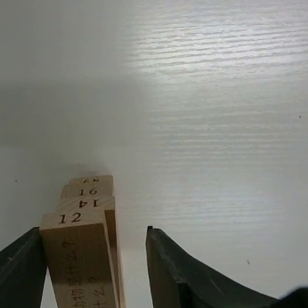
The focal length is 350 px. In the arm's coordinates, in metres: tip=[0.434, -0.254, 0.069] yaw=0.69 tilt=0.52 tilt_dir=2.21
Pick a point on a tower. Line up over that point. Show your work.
Tower: at (86, 288)
Spot straight below the gripper: (95, 234)
Gap right in the image ≈ -0.004 m
Gap up in the image ≈ -0.016 m
Image right, in the arm's axes = (cos(yaw), sin(yaw)) = (cos(0.69), sin(0.69)) = (0.771, 0.637)
Image up, in the arm's axes = (-sin(yaw), cos(yaw)) = (-0.637, 0.771)
Move = gap right × image right + gap up × image up = -0.004 × (0.771, 0.637) + (-0.016) × (-0.637, 0.771) = (0.007, -0.015) m
Goal = tip + move = (0.434, -0.254) + (0.007, -0.015) = (0.441, -0.269) m
Length of the move = √(0.007² + (-0.015)²) = 0.017 m
Lined up already (within 0.02 m)? 0.017 < 0.02, so yes
